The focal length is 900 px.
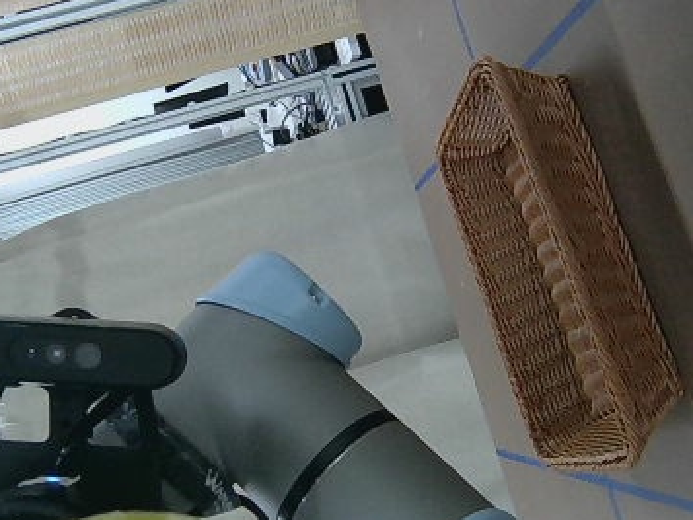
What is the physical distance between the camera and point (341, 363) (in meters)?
0.440

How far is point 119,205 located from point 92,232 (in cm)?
7.9

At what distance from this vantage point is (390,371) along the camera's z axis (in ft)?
5.539

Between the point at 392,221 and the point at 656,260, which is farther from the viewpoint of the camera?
the point at 392,221

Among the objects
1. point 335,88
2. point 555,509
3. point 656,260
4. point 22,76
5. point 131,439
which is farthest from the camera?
point 335,88

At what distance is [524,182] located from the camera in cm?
86.0

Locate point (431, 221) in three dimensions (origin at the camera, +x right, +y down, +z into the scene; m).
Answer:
(0.117, -0.054, 1.262)

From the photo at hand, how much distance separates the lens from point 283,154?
183.5cm

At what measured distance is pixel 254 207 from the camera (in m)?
1.818

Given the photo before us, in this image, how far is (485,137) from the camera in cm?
87.1

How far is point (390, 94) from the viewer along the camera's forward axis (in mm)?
1280

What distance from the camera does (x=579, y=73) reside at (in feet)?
2.341

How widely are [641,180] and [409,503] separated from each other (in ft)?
1.238

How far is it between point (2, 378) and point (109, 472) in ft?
0.186

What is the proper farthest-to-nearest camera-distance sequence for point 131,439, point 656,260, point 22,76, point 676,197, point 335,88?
point 335,88, point 22,76, point 656,260, point 676,197, point 131,439

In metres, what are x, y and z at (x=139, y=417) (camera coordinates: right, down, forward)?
(-0.079, 0.060, 0.338)

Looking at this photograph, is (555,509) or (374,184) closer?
(555,509)

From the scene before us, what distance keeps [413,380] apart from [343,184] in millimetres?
425

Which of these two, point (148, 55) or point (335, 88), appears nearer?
point (148, 55)

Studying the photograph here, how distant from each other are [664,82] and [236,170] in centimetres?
130.3

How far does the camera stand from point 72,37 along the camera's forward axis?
172.8 centimetres

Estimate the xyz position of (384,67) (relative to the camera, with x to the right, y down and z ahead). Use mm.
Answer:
(52, -266, 1260)

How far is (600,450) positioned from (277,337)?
41.0 cm
